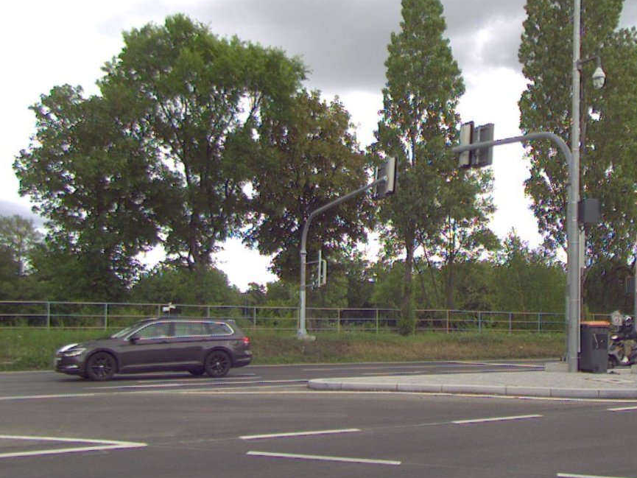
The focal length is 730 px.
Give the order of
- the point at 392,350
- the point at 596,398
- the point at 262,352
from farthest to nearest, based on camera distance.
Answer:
the point at 392,350 > the point at 262,352 > the point at 596,398

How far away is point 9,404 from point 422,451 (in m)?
6.98

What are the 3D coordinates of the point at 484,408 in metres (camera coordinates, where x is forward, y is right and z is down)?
(10.29, 2.43, 2.36)

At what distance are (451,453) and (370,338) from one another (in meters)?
22.7

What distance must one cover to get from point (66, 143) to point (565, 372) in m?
25.4

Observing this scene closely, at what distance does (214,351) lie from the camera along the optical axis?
18.0m

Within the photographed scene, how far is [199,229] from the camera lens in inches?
1435

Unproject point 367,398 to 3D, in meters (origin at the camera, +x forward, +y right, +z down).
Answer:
(11.42, 0.78, 2.45)

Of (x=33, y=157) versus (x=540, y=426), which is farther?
(x=33, y=157)

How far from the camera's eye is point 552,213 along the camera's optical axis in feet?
128

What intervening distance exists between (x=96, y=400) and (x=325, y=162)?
80.3 feet

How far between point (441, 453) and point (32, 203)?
2861 centimetres

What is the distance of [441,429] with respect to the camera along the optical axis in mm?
8689

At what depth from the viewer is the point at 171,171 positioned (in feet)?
103

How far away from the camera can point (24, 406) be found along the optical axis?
1088cm

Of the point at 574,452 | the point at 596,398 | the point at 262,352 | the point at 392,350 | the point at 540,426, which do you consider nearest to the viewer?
the point at 574,452

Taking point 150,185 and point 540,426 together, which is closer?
point 540,426

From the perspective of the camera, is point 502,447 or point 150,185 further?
point 150,185

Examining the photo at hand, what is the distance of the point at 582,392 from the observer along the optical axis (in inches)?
474

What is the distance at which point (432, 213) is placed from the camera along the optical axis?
31.7 meters

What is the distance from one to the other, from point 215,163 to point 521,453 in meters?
28.1

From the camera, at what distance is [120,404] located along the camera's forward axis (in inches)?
435

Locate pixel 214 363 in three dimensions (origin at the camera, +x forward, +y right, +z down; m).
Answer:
(18.08, -2.58, 2.99)
